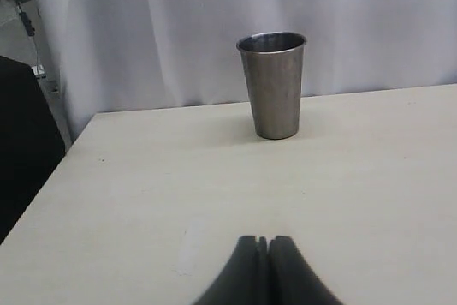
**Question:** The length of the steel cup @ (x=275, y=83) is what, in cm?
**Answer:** 14.3 centimeters

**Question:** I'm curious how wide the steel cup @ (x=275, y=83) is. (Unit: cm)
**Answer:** 7.1 centimeters

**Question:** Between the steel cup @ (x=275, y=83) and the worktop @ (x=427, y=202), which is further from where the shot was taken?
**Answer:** the steel cup

